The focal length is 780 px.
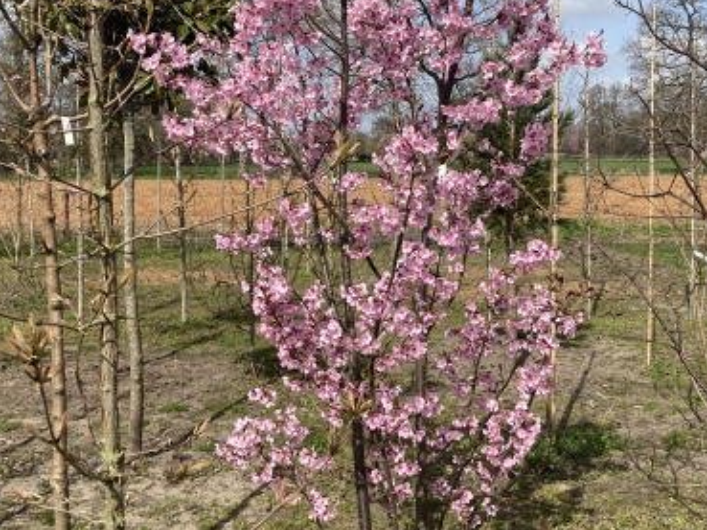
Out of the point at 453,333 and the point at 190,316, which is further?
the point at 190,316

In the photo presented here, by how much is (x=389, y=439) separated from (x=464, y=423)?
0.35 m

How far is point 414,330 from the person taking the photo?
3235 millimetres

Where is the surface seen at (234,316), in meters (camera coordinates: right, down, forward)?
(-1.46, 0.63, 9.71)

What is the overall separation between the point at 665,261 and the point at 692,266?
28.3 feet

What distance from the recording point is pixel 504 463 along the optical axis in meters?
3.58

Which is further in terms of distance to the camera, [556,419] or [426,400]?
[556,419]

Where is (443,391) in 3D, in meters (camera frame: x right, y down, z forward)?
(0.78, 1.09, 6.75)

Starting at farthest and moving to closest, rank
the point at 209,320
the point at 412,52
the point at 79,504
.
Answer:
1. the point at 209,320
2. the point at 79,504
3. the point at 412,52

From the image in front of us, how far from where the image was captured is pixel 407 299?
356 cm

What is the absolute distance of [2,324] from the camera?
8710 millimetres

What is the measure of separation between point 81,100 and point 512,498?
12.4 feet

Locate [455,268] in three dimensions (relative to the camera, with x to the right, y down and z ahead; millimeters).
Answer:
(459, 16, 3504)

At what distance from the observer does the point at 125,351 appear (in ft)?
27.1

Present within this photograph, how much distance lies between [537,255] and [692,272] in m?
2.89

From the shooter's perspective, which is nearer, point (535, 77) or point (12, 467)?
point (535, 77)

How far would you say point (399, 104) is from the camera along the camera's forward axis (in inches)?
135

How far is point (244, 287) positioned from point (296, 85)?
905 millimetres

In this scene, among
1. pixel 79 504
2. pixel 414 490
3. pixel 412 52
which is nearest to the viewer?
pixel 412 52

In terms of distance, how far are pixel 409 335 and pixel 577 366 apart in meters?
4.95

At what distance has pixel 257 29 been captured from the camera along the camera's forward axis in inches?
124

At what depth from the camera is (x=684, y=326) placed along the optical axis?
8352 millimetres

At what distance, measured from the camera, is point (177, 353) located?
8.15m
